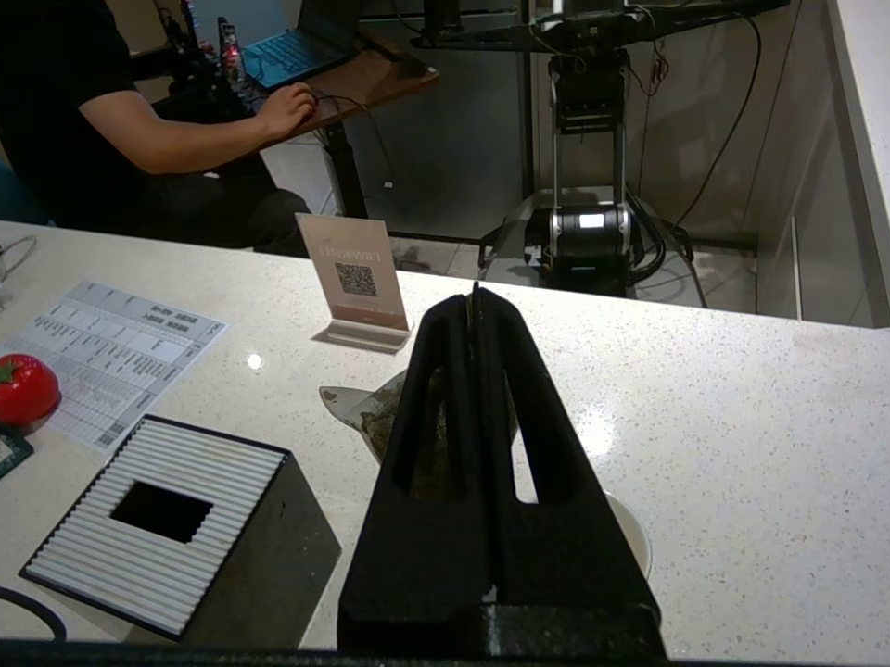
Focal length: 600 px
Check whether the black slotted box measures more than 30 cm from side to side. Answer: No
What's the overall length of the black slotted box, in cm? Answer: 19.7
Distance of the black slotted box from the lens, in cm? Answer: 39.4
